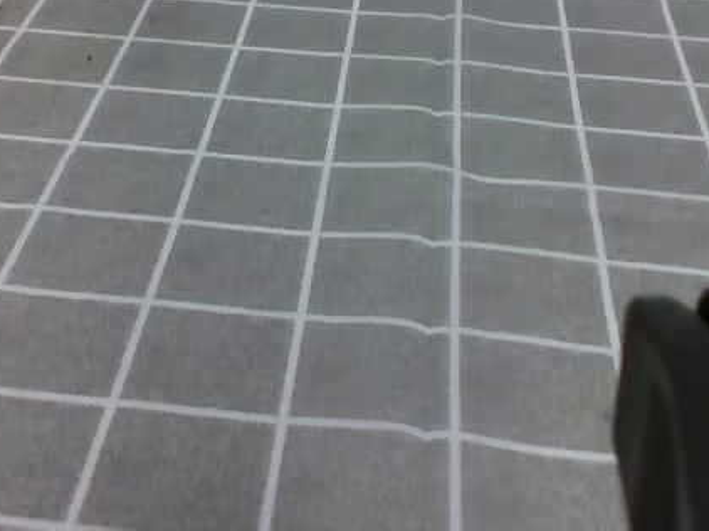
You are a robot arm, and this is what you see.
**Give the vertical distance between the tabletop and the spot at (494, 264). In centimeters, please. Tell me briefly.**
Measured up from the tabletop, the spot at (494, 264) is at 0.0cm.

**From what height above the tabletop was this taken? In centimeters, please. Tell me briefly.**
The camera is 22.1cm above the tabletop.

